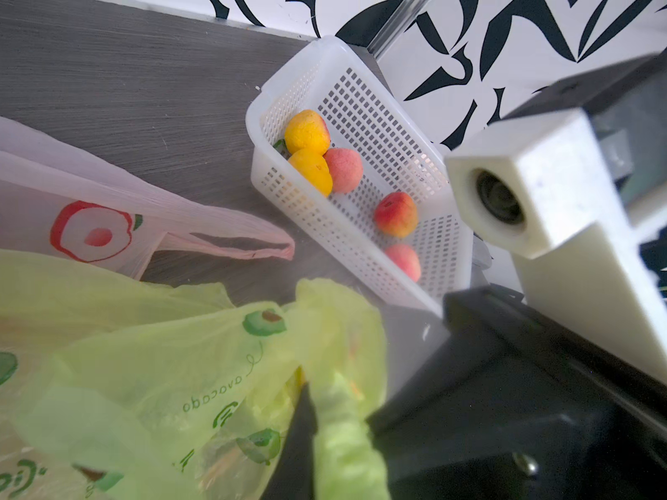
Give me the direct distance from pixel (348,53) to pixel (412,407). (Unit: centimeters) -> 44.2 cm
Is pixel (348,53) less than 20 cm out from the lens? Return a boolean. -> false
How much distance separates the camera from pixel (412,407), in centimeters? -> 9.4 cm
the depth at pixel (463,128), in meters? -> 0.665 m
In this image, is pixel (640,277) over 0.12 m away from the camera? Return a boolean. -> false
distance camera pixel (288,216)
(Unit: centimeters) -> 36.0 cm
